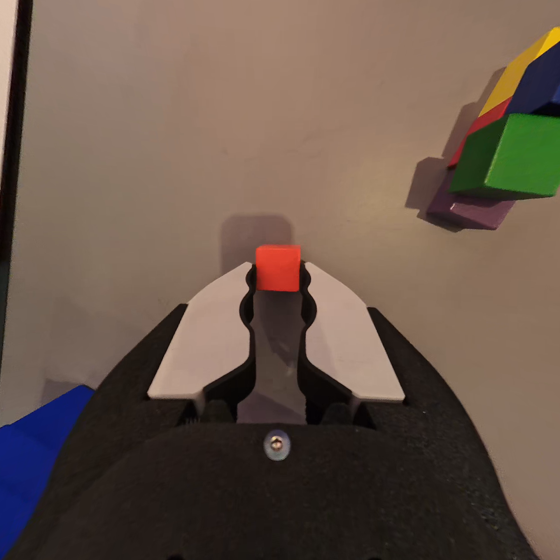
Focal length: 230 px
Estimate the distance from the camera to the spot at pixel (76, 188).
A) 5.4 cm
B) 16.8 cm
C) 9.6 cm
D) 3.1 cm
B
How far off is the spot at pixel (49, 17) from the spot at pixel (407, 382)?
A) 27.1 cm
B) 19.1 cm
A
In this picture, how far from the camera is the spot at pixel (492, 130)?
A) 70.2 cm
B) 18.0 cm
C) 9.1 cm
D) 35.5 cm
C
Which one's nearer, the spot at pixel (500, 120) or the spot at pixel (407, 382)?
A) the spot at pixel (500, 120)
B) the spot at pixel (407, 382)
B
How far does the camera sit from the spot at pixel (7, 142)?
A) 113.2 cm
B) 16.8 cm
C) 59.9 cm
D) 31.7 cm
B
